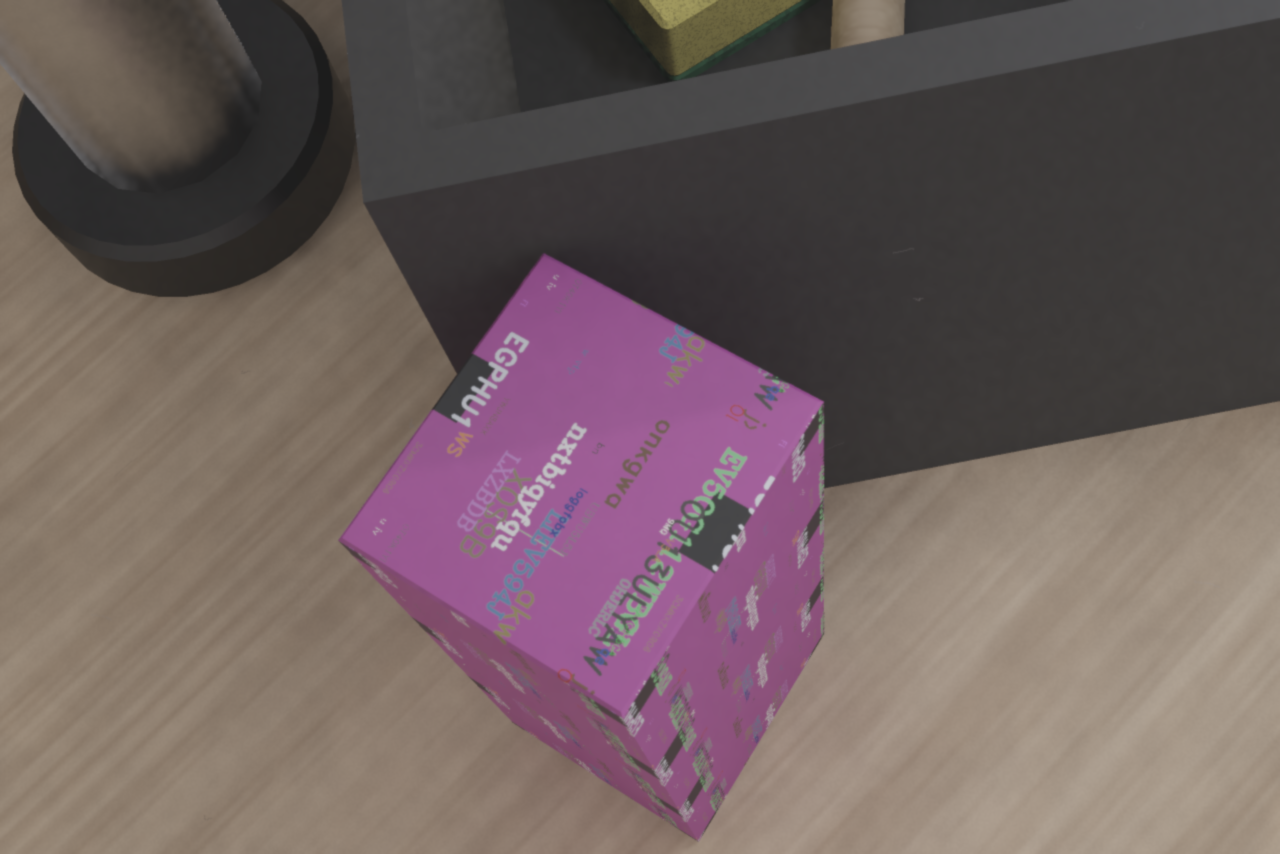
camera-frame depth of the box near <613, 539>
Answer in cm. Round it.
Its depth is about 30 centimeters.
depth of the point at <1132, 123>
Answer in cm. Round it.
Its depth is about 32 centimeters.
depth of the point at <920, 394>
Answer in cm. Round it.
Its depth is about 44 centimeters.
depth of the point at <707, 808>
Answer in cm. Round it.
Its depth is about 45 centimeters.
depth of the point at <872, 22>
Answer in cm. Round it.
Its depth is about 53 centimeters.
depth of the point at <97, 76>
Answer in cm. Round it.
Its depth is about 47 centimeters.
